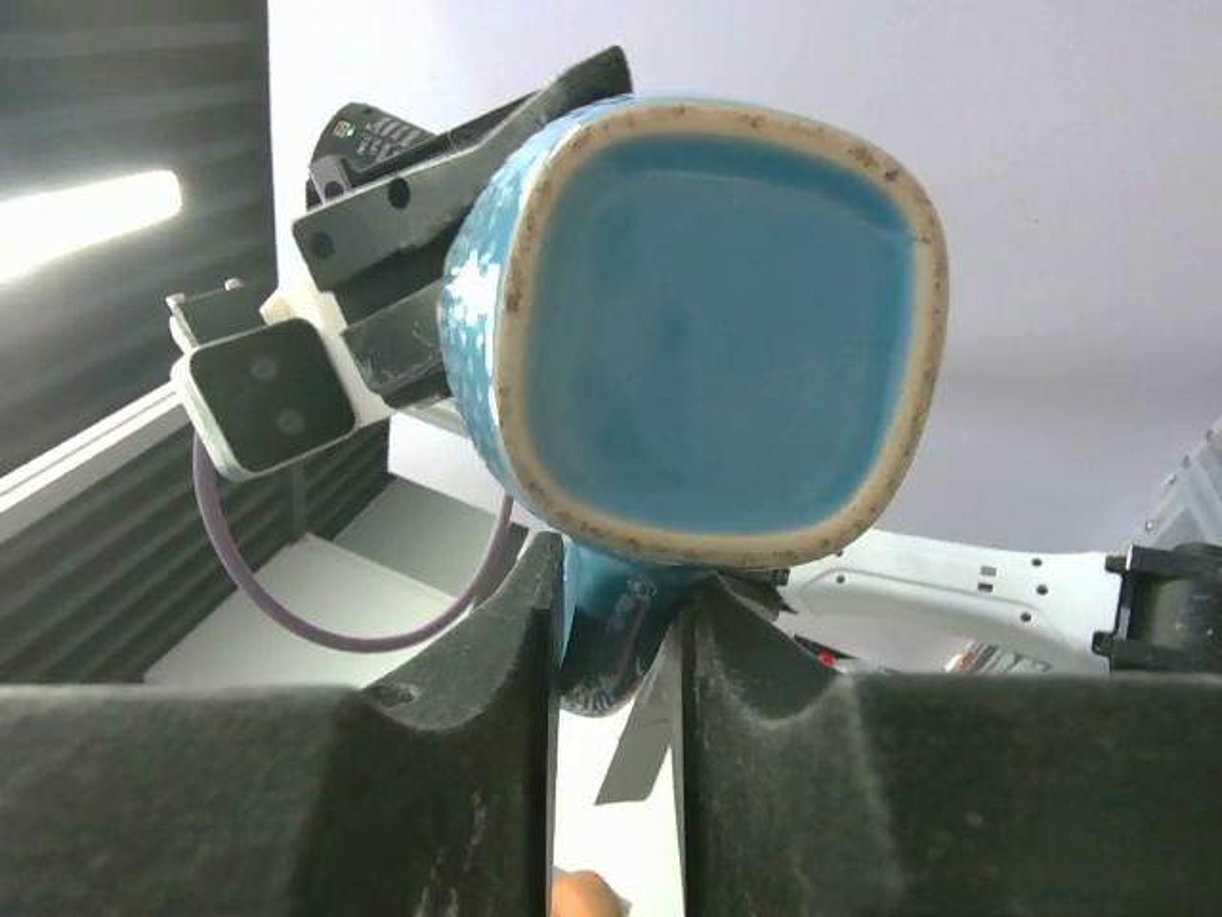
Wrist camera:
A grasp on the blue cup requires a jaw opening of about 0.057 m.
